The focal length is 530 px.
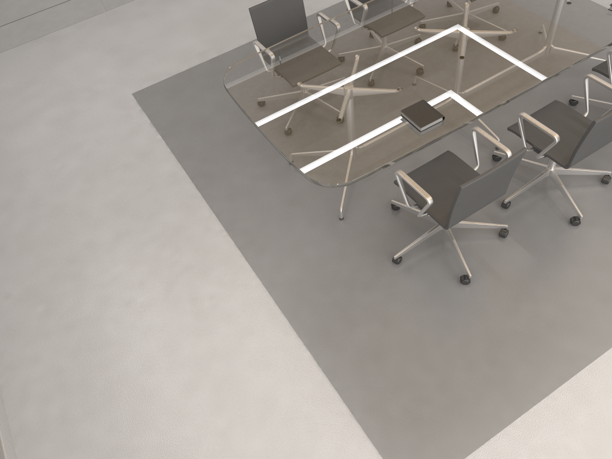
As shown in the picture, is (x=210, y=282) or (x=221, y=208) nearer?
(x=210, y=282)

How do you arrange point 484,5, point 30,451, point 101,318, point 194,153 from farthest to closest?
point 194,153 > point 484,5 > point 101,318 > point 30,451

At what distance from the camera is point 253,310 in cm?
313

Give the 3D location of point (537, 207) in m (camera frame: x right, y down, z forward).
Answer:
(1.47, -0.14, 3.36)

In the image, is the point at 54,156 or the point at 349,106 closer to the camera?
the point at 349,106

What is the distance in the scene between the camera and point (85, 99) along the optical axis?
4.62 metres

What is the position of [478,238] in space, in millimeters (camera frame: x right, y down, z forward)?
(1061, 53, 3261)

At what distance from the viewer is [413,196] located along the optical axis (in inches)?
117

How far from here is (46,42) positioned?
5296 millimetres

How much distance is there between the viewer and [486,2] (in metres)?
3.55

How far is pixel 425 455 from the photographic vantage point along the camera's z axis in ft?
8.29

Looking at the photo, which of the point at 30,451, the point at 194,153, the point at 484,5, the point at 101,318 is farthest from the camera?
the point at 194,153

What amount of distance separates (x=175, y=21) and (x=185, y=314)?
3377 mm

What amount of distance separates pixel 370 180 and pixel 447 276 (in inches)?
35.5

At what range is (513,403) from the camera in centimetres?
263

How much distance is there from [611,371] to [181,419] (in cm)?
221

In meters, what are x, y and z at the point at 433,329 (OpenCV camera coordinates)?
(0.70, 0.55, 2.92)

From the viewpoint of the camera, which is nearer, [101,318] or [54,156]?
[101,318]

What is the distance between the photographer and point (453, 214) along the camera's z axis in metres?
2.70

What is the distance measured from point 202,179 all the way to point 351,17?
5.04 ft

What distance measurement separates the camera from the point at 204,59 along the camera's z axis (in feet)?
15.7

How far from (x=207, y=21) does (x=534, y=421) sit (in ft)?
14.6

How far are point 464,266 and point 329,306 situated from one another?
2.66ft
